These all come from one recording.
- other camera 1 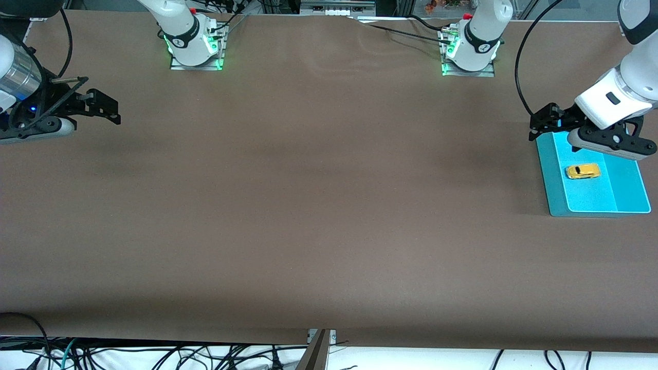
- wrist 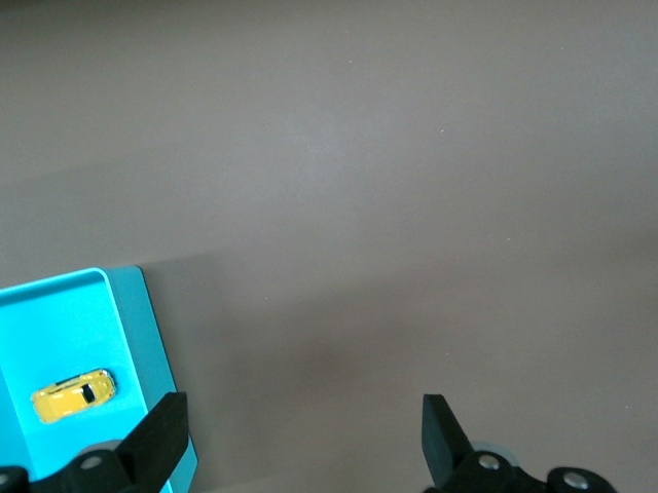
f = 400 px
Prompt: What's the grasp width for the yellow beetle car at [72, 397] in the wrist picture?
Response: 1.9 inches.

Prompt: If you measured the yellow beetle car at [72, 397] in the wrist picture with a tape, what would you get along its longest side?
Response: 4.1 inches.

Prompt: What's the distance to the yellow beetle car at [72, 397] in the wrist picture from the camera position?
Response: 20.4 inches.

